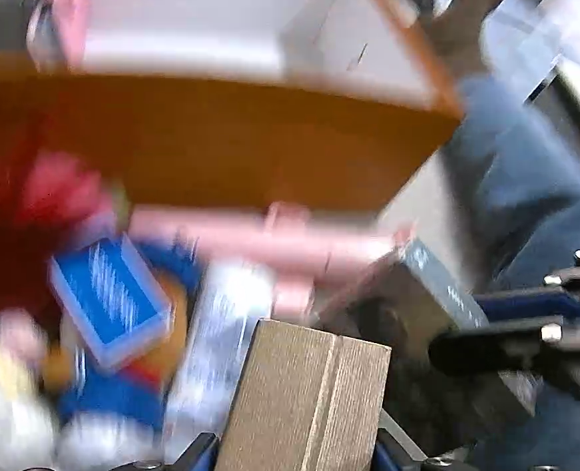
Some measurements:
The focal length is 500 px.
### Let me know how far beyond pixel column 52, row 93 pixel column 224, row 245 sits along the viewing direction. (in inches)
~2.8 in

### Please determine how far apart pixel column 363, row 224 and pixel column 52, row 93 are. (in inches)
~9.2 in

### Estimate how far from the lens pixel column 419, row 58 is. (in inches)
~12.9 in

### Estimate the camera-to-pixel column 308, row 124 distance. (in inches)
~10.2 in

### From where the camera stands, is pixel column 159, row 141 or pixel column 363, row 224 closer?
pixel column 159, row 141

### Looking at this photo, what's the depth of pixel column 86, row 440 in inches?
~7.2 in

